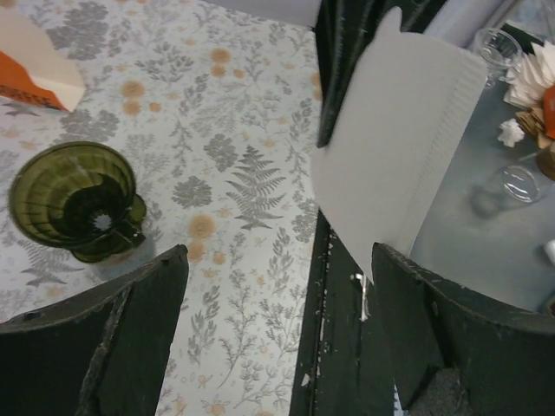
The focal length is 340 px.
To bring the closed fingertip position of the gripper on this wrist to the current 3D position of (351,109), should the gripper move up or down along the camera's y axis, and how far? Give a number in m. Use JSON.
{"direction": "up", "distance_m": 0.068}

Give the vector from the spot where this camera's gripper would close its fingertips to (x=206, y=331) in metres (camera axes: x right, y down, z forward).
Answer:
(-0.103, 0.150, 0.318)

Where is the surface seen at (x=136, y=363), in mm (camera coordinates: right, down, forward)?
(-42, 45, 97)

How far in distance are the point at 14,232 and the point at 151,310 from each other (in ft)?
1.626

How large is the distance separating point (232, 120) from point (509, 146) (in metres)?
0.575

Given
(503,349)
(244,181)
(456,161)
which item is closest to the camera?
(503,349)

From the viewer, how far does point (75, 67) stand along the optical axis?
54.8 centimetres

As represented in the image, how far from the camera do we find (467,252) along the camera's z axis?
0.588 meters

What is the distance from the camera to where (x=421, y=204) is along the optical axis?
0.137 metres

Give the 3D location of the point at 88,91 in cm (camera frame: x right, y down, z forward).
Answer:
(-33.5, -20.4, 58.2)

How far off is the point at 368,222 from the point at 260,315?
1.191 feet

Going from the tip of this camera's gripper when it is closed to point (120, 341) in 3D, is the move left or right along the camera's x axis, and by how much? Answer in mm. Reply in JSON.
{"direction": "left", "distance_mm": 40}

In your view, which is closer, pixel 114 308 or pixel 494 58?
pixel 114 308

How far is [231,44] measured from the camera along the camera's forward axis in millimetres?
683

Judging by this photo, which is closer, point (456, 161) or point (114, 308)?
point (114, 308)

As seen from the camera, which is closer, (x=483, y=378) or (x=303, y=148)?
(x=483, y=378)

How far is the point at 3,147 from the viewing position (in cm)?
51.7

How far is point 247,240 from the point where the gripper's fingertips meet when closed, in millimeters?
385

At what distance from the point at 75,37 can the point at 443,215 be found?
748 mm

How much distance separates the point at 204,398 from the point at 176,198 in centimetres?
28.6

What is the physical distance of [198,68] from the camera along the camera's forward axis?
25.35 inches

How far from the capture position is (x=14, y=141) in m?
0.523

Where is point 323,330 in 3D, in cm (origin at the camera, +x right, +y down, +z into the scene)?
(6.0, 17.8, 49.5)

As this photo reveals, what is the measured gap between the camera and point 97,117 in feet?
1.855

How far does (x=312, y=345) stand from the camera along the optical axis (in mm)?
486

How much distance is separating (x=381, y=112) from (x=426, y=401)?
0.111 metres

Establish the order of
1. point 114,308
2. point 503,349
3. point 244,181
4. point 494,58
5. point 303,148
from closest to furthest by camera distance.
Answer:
point 503,349 < point 114,308 < point 244,181 < point 303,148 < point 494,58
